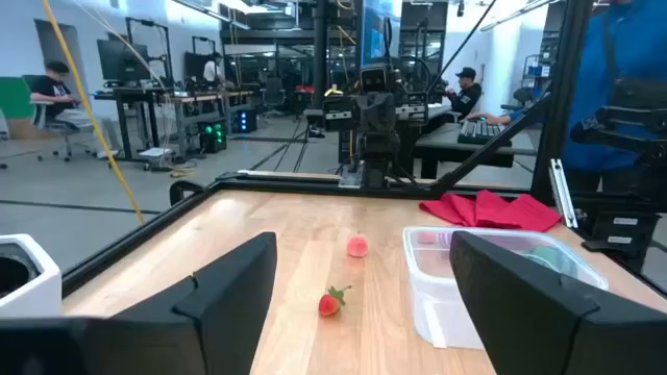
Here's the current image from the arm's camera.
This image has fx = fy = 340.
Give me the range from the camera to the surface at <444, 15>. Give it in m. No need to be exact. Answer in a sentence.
That's 3.5 m.
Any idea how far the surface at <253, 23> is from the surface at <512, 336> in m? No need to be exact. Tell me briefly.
About 4.9 m apart.
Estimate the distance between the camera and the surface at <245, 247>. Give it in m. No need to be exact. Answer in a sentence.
That's 0.1 m.
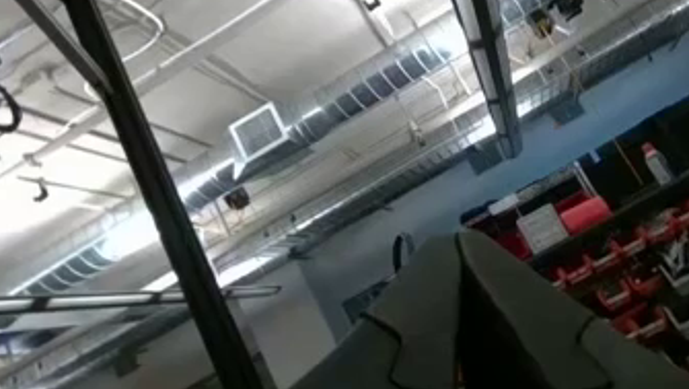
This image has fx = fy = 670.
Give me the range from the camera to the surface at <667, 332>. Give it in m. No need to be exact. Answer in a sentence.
That's 2.1 m.
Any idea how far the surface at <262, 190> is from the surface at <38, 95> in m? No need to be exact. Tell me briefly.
About 1.9 m apart.
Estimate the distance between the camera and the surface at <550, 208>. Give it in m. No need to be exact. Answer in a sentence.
That's 2.4 m.
